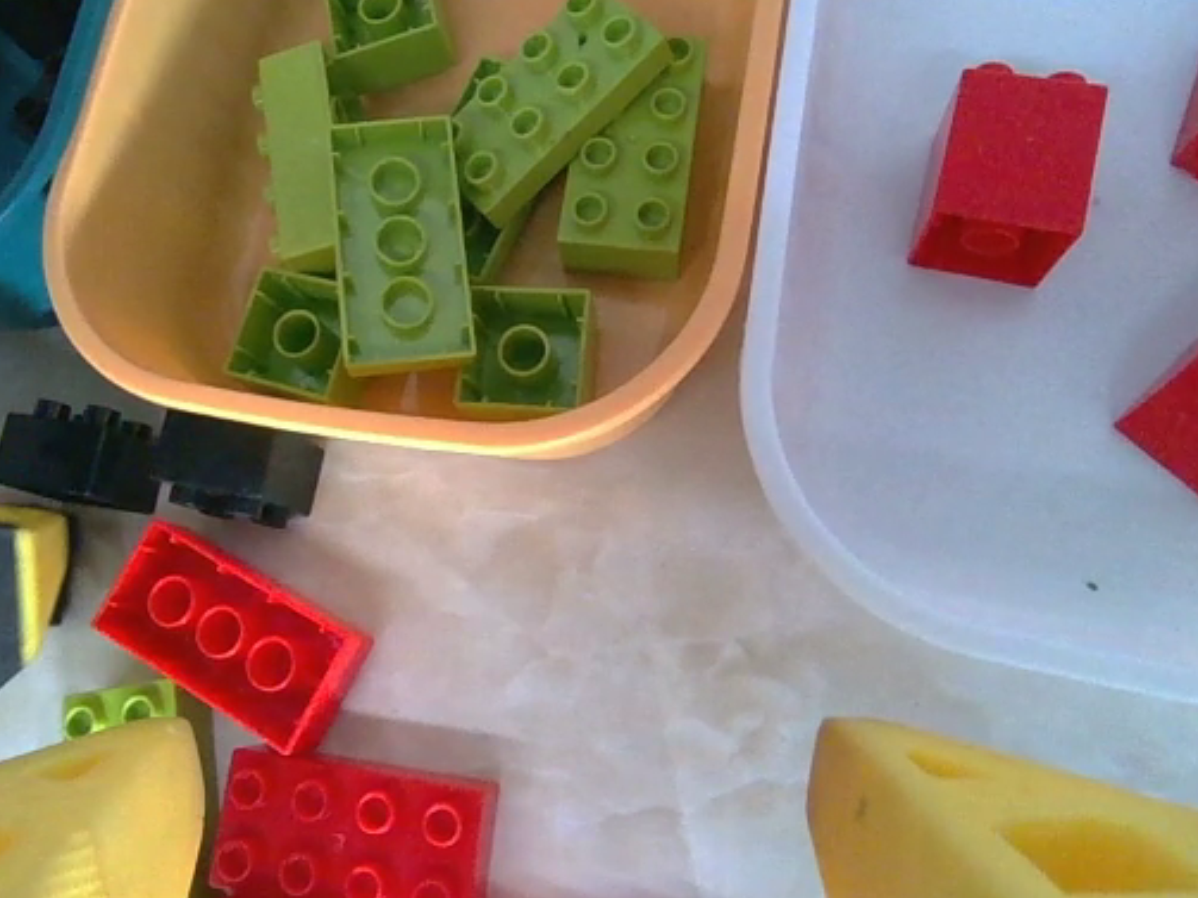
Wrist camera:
Operator: Which way across the photo must the red lego at (x=217, y=627) be dragged so that it reaches the lime green brick at (x=599, y=55)? Answer right or left.
Robot: Right
Operator: With the red lego at (x=217, y=627) as the reference, is the lime green brick at (x=599, y=55) down or up on screen?
Robot: Up
